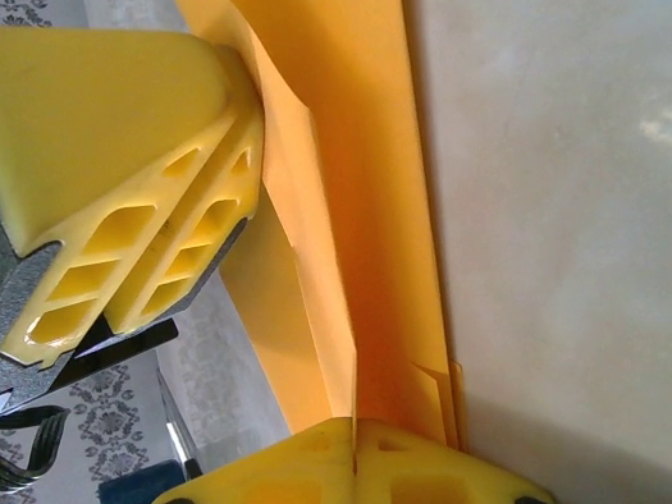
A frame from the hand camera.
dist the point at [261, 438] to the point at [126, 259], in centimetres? Approximately 14.2 cm.
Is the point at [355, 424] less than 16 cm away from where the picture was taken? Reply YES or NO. YES
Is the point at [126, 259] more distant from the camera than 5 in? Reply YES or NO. NO
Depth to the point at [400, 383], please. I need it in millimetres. 92 mm.
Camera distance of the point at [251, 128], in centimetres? It's roughly 8.9 cm from the lens.
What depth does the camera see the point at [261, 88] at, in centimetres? Maybe 8.7 cm.
